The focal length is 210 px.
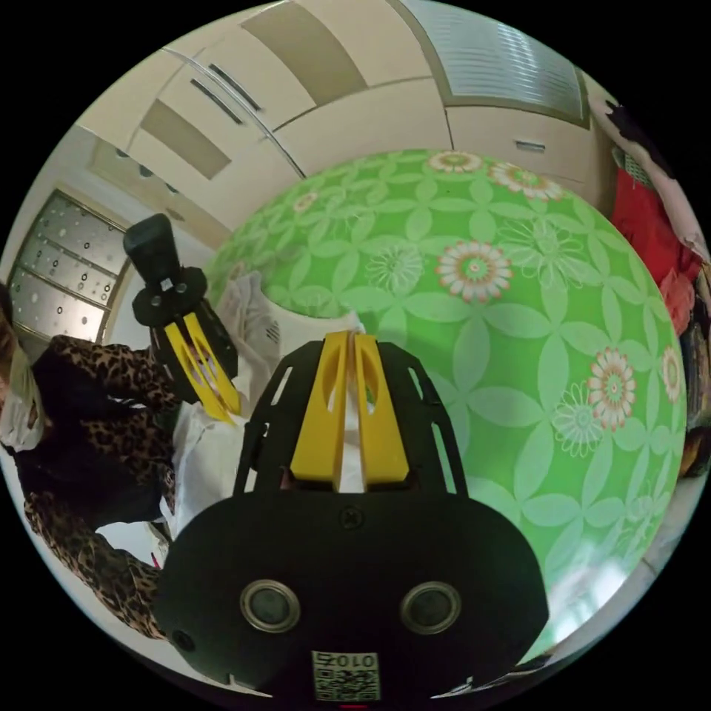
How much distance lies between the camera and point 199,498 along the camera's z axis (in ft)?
0.99

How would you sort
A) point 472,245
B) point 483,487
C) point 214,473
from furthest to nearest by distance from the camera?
point 214,473
point 472,245
point 483,487

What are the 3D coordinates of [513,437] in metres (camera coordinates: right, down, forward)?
(0.142, 0.067, 0.145)

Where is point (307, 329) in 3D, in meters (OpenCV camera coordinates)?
(-0.061, -0.043, 0.260)

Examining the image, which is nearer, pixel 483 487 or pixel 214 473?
pixel 483 487

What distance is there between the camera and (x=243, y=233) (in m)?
0.46

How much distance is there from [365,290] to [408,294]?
0.05 metres

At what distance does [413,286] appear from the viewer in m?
0.22

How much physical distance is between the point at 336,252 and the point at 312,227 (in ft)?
0.34

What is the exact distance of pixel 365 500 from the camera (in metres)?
0.05

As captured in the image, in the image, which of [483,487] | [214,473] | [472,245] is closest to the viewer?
[483,487]

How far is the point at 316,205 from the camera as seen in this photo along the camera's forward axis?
13.60 inches

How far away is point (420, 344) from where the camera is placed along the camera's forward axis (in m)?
0.20

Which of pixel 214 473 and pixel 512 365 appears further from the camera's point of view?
pixel 214 473

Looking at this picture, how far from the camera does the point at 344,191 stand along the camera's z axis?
0.32 metres

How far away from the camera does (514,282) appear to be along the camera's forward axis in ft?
0.56

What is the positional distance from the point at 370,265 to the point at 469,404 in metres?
0.20

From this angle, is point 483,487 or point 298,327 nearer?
point 483,487

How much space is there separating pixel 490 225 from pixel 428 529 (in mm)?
306

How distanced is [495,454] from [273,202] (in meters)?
0.69

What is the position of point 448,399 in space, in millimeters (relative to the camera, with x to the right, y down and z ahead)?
(87, 34, 178)

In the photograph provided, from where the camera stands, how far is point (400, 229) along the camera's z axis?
24.6cm

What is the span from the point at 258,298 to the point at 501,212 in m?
0.39
